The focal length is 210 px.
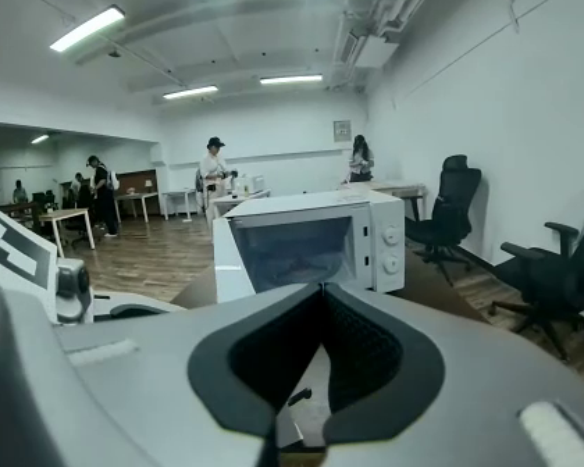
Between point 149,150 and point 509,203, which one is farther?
point 149,150

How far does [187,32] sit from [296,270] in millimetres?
3973

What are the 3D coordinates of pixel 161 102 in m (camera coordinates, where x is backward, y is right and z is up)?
(-4.461, -3.537, 3.177)

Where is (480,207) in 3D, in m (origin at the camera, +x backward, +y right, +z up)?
(-1.529, 1.774, 0.157)

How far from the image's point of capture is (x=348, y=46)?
7.458 ft

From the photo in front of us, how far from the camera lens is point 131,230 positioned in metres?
4.535

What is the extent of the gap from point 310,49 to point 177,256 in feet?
13.879

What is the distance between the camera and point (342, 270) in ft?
1.990

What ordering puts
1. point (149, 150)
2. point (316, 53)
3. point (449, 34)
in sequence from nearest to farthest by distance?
point (449, 34) < point (316, 53) < point (149, 150)

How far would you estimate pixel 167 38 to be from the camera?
2.325 m

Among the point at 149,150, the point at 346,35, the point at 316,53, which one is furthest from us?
the point at 149,150

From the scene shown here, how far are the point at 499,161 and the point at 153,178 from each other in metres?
6.975

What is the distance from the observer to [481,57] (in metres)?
0.943

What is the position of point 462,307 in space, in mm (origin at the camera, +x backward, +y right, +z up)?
(-396, 378, -193)

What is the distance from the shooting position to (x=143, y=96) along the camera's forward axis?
400.1 cm

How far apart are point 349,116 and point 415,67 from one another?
8.532 feet

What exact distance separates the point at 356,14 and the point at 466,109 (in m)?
2.025

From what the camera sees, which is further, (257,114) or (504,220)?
(257,114)

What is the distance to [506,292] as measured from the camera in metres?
1.203

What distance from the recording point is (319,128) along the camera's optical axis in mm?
4662

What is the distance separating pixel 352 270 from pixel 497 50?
207.0cm

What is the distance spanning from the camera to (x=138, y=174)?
17.140 ft

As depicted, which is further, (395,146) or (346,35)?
(395,146)
